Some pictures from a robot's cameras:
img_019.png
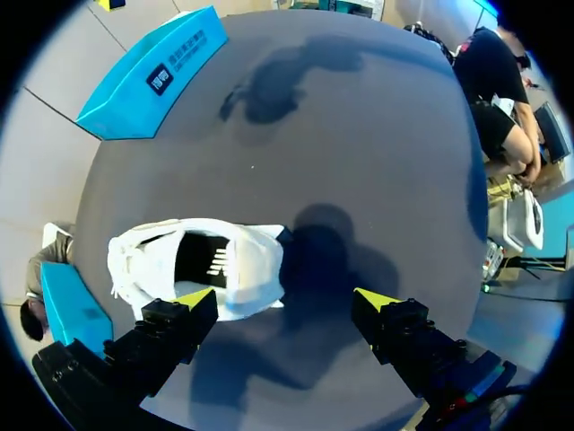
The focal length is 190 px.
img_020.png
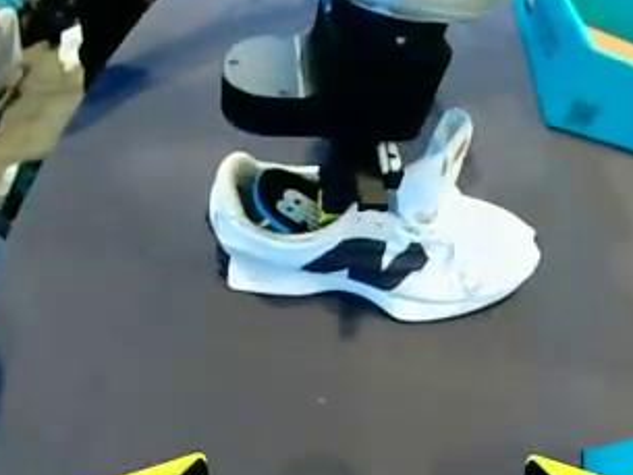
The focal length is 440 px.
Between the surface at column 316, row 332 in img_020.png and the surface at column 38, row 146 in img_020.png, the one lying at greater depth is the surface at column 38, row 146 in img_020.png.
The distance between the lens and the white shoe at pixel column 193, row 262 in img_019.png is 0.187m.
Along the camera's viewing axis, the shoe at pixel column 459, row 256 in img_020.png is 0.345m out.
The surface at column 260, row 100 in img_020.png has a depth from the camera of 0.217m.
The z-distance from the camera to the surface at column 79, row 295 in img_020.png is 0.397m.
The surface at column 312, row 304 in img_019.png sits 0.205m from the camera.
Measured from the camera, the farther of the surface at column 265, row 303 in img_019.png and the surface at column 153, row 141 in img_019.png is the surface at column 153, row 141 in img_019.png.
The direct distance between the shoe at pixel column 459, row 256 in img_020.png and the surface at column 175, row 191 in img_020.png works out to 0.300m.
